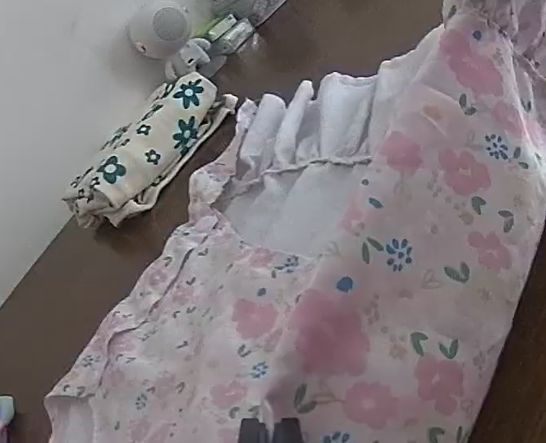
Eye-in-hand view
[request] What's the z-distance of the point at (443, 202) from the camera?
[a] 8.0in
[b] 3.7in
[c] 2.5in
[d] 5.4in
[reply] [a] 8.0in
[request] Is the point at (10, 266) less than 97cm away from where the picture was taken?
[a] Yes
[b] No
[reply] [a] Yes
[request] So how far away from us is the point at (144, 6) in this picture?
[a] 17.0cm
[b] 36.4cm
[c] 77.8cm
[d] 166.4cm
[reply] [c] 77.8cm
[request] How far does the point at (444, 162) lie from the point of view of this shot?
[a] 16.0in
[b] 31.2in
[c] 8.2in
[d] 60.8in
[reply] [c] 8.2in
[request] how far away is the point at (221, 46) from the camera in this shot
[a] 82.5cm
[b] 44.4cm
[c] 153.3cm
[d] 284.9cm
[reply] [a] 82.5cm
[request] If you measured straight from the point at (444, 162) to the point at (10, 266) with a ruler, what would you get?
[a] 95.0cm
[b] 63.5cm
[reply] [b] 63.5cm
